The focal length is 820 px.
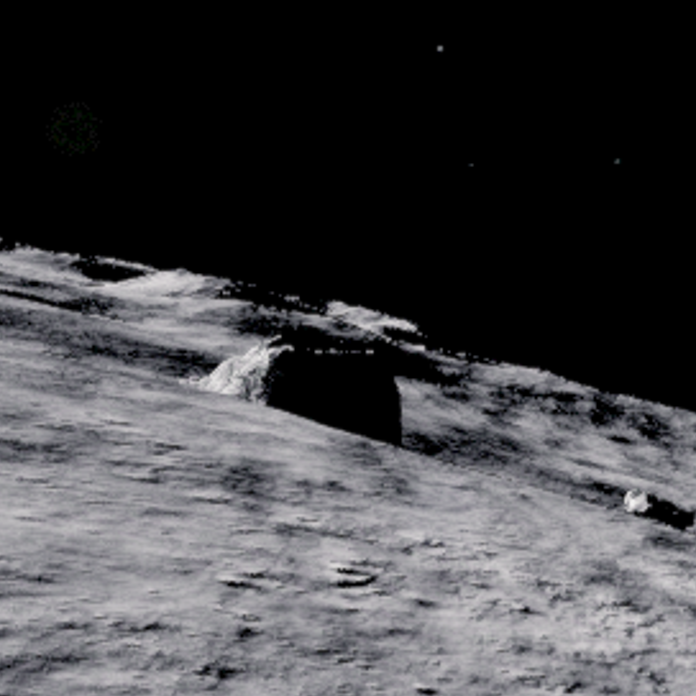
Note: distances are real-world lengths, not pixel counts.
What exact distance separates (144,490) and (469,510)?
14.5m

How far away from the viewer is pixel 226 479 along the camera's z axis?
2650 centimetres

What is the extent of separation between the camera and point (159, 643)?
12212 millimetres

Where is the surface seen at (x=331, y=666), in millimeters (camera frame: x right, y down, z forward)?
(-384, 5030, 13359)

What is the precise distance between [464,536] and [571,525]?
29.1 feet

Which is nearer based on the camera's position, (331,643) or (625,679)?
(331,643)

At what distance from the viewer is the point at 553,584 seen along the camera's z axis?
23947 millimetres

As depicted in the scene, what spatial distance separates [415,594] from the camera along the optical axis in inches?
753

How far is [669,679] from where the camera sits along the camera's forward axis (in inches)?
707

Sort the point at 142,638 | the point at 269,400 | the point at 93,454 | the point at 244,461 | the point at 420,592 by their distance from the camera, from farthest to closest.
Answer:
1. the point at 269,400
2. the point at 244,461
3. the point at 93,454
4. the point at 420,592
5. the point at 142,638

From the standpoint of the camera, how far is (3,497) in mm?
17542

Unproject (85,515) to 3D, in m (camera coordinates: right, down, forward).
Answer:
(-5.98, 3.80, 17.97)

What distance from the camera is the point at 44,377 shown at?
1483 inches

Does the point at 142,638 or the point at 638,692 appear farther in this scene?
the point at 638,692

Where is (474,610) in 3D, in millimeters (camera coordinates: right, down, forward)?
(2617, 5822, 19206)

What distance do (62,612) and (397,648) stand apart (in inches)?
238

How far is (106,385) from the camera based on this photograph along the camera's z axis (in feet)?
133

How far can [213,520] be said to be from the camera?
68.2 ft

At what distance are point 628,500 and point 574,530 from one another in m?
14.3

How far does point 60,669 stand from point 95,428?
1942cm

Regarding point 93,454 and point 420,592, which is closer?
point 420,592

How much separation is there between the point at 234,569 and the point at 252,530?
376cm

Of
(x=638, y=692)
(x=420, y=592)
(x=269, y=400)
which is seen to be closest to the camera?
(x=638, y=692)
